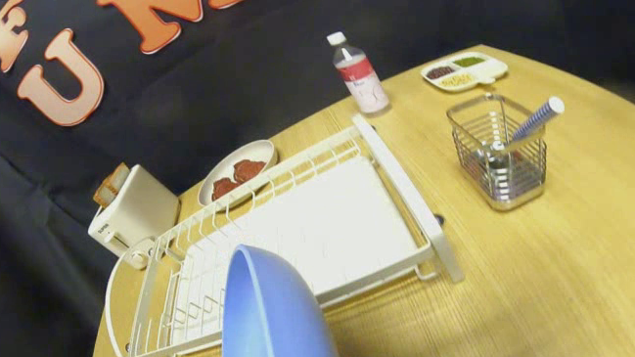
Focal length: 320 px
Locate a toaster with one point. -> column 132, row 211
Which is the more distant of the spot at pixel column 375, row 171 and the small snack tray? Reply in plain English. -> Looks like the small snack tray.
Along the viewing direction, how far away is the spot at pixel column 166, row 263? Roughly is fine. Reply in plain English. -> Around 54 cm.
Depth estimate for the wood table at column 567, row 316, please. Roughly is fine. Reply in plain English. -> 18 cm, roughly.
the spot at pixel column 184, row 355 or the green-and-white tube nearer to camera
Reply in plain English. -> I'd need a view that shows the green-and-white tube, and this one doesn't.
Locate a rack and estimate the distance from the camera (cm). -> column 314, row 242, 40 cm
